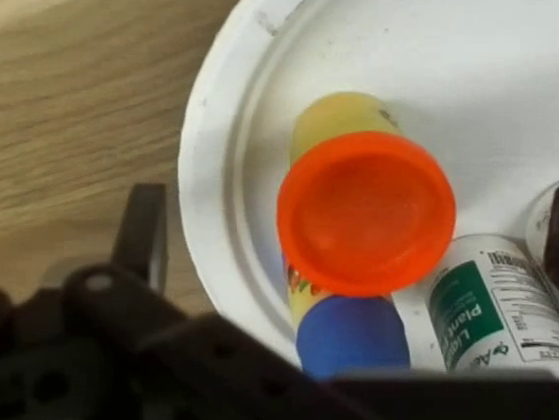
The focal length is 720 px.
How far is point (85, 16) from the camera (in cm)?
24.1
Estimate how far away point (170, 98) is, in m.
0.251
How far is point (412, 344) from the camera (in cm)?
28.3
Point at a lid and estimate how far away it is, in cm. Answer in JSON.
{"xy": [366, 207], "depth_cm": 19.6}
